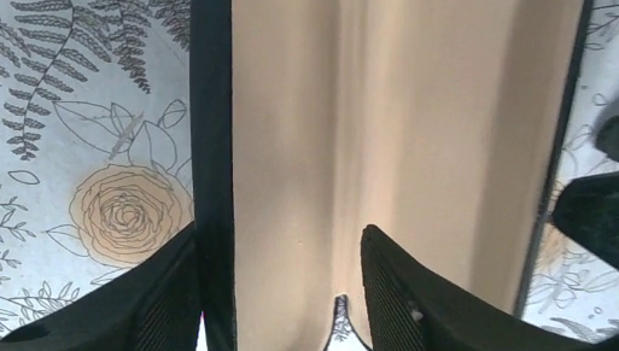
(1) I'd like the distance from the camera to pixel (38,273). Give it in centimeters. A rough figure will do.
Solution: The depth is 18 cm.
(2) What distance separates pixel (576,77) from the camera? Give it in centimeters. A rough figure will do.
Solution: It's roughly 18 cm from the lens.
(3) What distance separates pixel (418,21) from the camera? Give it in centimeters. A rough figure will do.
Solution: Around 16 cm.
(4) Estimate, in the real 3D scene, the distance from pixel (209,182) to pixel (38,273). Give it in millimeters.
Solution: 88 mm
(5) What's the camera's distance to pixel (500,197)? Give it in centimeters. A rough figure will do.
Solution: The camera is 19 cm from pixel (500,197).
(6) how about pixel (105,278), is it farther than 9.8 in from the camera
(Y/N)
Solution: N
